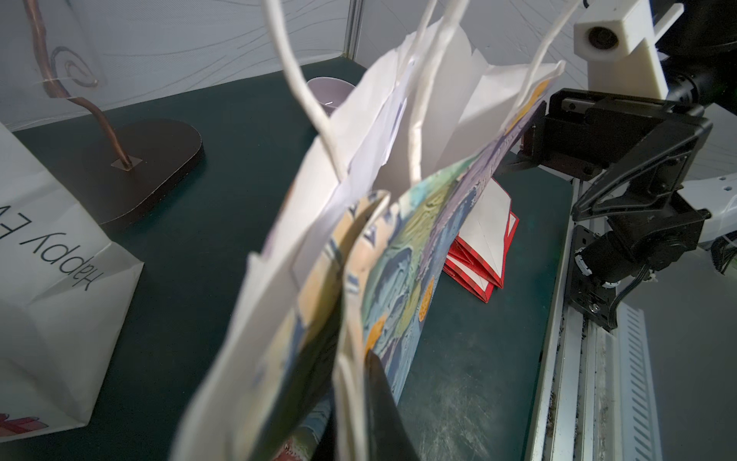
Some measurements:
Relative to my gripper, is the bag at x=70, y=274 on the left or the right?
left
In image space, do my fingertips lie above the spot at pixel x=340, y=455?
yes
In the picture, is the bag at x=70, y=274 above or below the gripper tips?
above
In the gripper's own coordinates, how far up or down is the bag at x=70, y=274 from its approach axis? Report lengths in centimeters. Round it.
4 down
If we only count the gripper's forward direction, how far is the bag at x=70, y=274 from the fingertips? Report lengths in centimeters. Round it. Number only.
11
